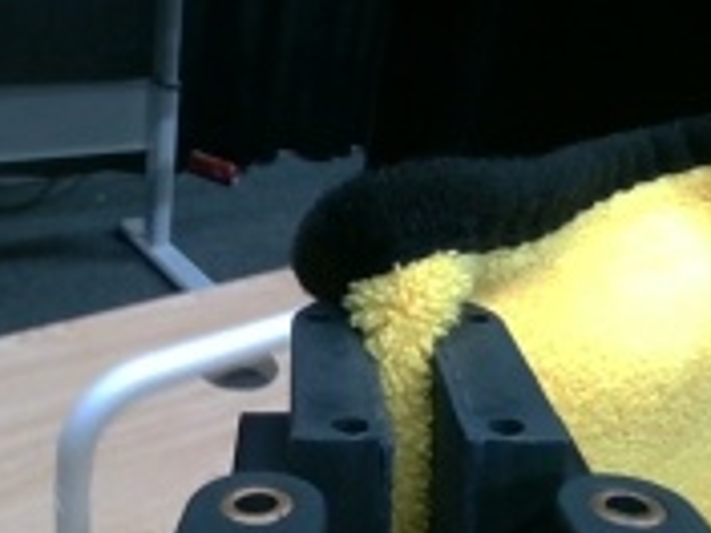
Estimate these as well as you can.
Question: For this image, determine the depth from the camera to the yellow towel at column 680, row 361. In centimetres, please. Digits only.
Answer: 14.0

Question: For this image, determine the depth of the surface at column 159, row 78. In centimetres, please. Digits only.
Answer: 175.4

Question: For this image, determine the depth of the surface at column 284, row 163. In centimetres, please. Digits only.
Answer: 252.8

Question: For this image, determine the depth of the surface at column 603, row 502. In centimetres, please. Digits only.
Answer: 7.3

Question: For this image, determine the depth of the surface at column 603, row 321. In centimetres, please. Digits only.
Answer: 13.1

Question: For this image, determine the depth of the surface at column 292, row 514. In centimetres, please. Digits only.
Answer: 6.9

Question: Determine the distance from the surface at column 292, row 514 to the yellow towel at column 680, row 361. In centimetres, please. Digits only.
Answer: 9.0

